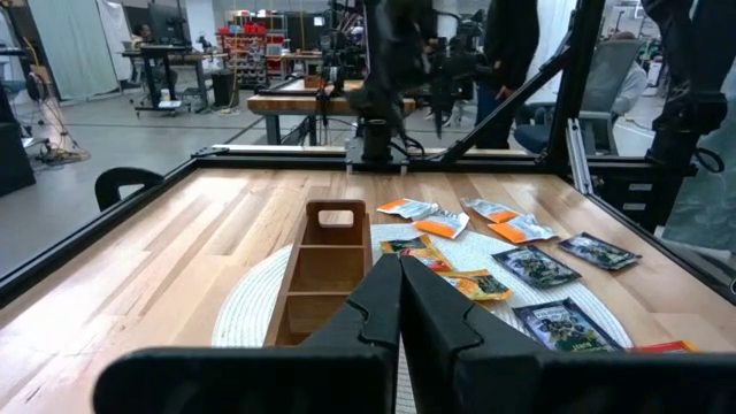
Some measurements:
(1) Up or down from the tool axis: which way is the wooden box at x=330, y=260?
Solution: down
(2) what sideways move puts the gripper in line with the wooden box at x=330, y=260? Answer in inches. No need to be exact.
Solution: left by 2
